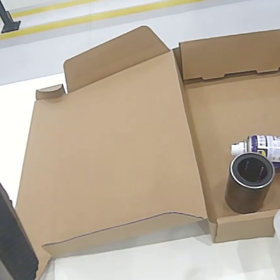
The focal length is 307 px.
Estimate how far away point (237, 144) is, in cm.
42.4
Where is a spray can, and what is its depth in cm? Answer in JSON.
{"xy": [279, 148], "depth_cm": 39.8}
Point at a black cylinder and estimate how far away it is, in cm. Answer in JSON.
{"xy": [248, 181], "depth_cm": 34.6}
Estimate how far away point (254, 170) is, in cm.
37.2
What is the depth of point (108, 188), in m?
0.407
